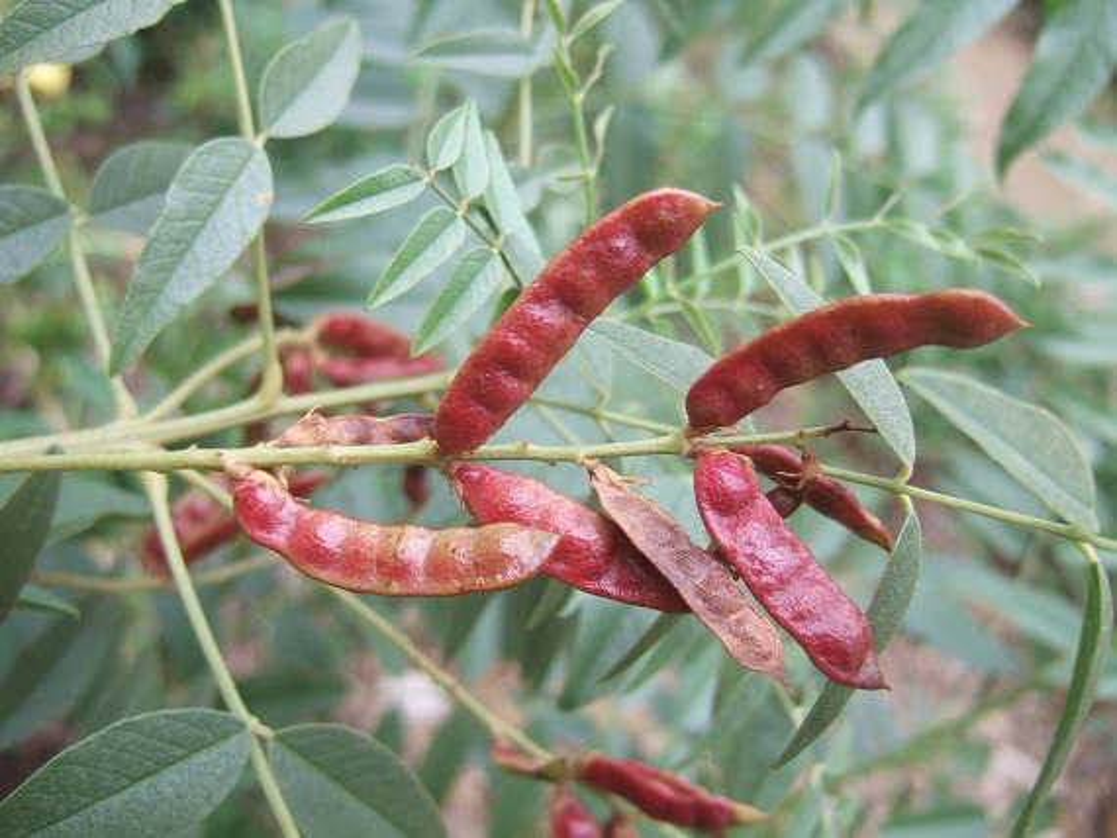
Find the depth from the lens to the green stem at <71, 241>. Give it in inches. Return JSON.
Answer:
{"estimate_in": 10.4}
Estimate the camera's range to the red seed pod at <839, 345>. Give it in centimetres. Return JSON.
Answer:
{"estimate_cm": 19.2}
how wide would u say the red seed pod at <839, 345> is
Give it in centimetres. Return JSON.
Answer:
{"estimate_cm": 0.7}
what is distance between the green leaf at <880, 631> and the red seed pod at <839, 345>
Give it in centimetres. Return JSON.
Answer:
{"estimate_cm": 3.7}
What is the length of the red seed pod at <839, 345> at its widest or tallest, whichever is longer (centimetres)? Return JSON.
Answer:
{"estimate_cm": 3.7}
